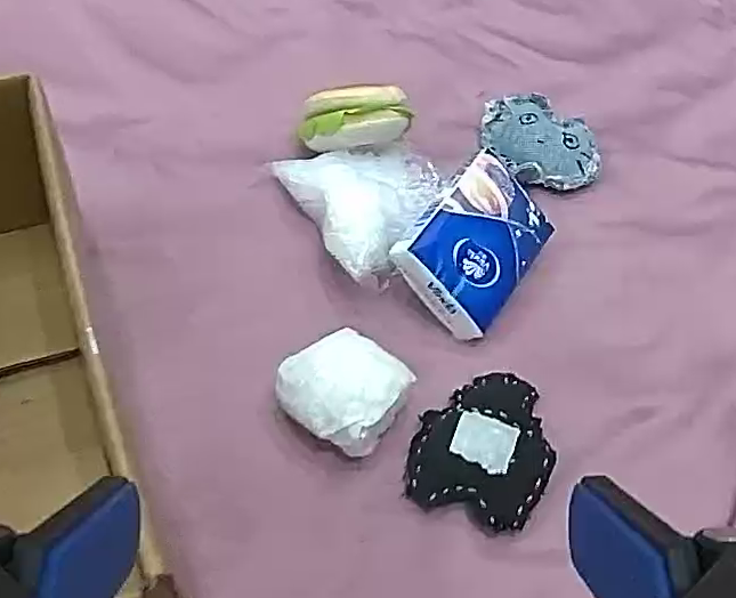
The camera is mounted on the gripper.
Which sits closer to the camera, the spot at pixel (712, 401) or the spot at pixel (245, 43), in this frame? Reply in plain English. That would be the spot at pixel (712, 401).
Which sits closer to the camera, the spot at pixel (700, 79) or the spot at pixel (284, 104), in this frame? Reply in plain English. That would be the spot at pixel (284, 104).
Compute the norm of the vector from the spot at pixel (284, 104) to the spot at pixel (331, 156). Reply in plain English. approx 0.060 metres
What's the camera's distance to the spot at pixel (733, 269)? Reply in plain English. 0.421 metres from the camera.
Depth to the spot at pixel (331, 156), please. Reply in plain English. That's 0.399 metres.
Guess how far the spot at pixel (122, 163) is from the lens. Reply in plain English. Depth: 0.402 metres.
